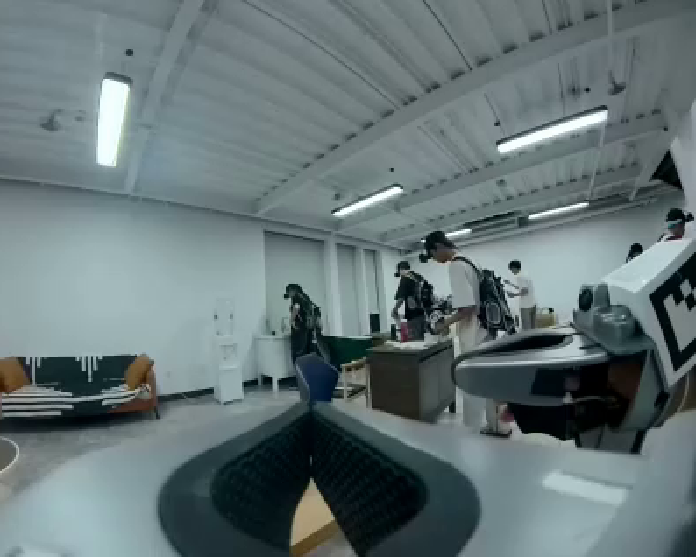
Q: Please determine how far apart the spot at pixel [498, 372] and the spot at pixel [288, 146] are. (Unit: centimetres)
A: approx. 310.2 centimetres
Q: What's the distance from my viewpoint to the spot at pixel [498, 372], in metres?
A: approx. 0.163 metres
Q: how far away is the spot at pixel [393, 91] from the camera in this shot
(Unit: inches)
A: approx. 82.3 inches
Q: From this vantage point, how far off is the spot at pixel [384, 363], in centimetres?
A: approx. 221.1 centimetres
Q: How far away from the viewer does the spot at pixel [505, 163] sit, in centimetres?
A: approx. 350.5 centimetres
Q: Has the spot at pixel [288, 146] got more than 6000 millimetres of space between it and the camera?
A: no
